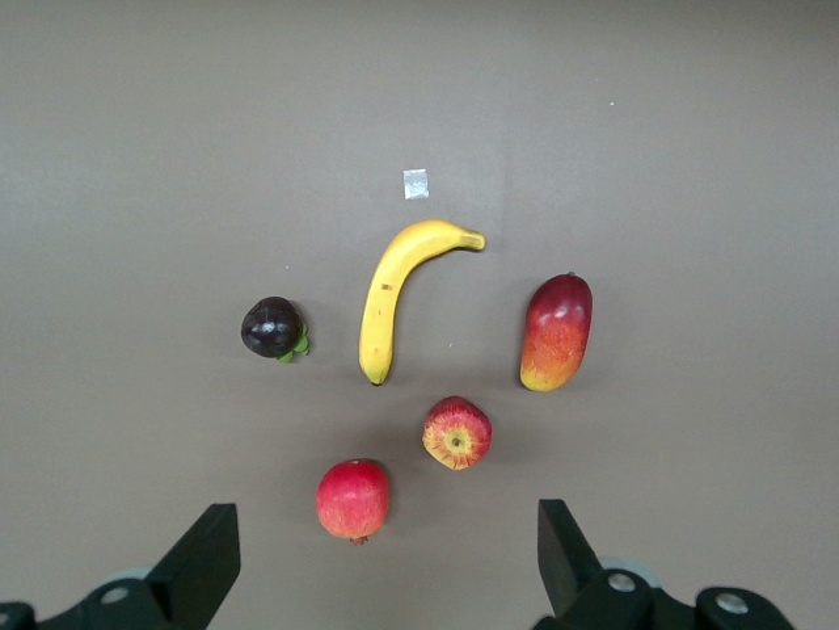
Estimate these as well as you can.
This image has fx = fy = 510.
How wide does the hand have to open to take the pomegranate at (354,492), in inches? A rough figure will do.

I'd put it at 3 in.

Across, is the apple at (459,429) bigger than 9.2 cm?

no

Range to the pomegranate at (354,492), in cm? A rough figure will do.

About 51 cm from the camera.

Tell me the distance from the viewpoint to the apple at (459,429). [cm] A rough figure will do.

49 cm.

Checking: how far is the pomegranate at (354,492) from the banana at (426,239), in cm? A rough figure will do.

roughly 26 cm

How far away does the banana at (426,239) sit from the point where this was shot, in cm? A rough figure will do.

50 cm from the camera.

